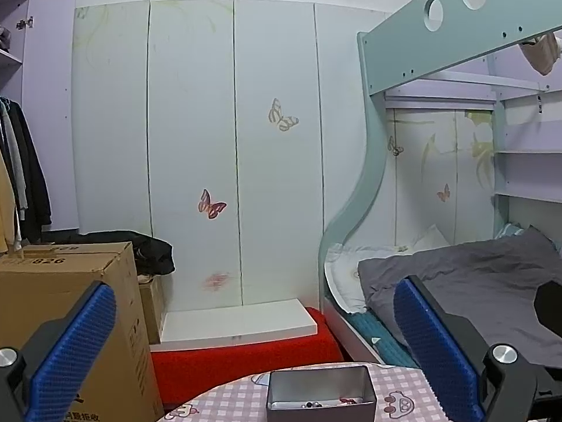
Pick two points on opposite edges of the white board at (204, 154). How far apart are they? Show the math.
Physical size: about 38.6 cm
Edge pixels: (148, 156), (236, 154)
Size in pixels = sqrt((236 - 148)^2 + (156 - 154)^2) = 88 px
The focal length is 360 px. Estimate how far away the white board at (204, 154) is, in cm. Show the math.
Depth = focal length * physical size / size in pixels = 360 * 38.6 / 88 = 157.9 cm
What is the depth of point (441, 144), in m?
1.71
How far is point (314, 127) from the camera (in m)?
1.62
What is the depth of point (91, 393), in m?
0.84
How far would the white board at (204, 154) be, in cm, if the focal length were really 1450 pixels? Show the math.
Depth = focal length * physical size / size in pixels = 1450 * 38.6 / 88 = 636.0 cm
